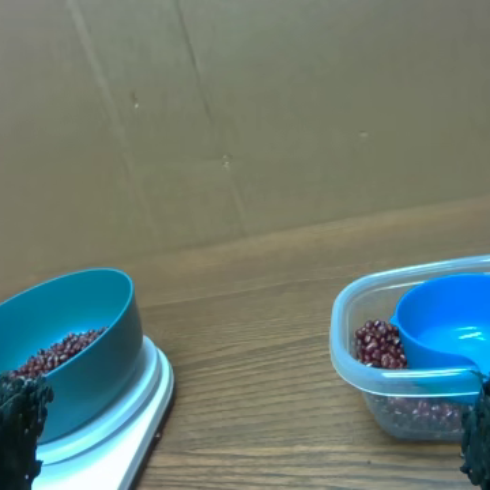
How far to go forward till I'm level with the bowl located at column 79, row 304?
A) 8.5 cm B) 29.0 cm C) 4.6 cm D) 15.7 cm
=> B)
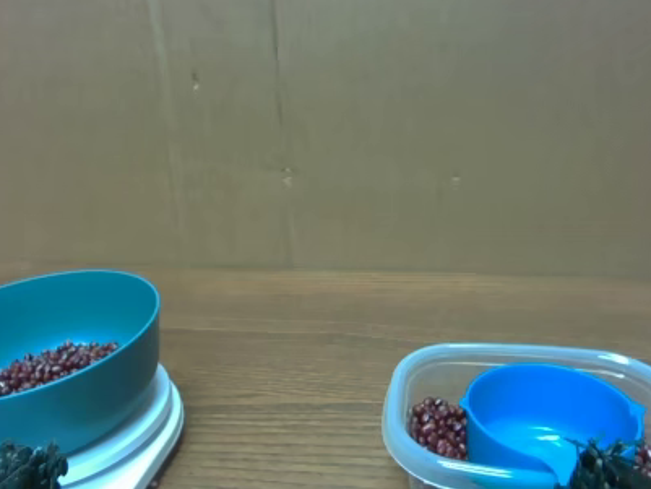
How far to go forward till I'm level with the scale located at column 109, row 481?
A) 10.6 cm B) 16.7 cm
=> B)
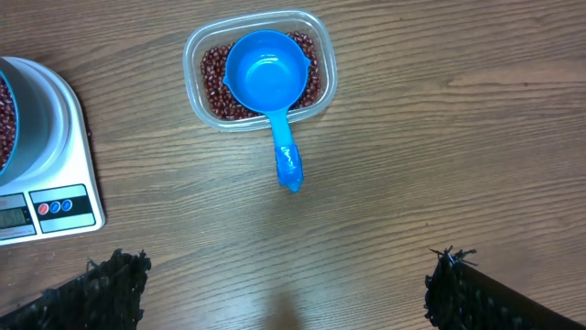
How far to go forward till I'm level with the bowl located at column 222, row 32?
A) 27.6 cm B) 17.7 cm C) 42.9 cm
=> A)
